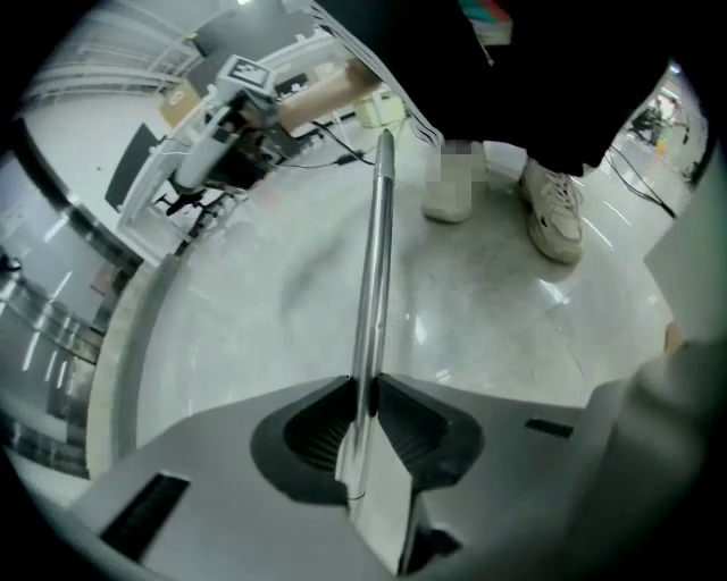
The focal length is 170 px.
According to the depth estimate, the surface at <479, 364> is 0.173 meters from the camera.
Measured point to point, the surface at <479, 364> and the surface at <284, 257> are 0.462 meters apart.
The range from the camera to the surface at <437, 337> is 0.207 meters.
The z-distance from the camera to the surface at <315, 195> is 0.558 meters.
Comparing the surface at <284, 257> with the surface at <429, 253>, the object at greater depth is the surface at <284, 257>.
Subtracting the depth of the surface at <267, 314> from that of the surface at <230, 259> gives 0.242 meters.
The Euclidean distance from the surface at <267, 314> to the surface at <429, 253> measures 0.341 meters.
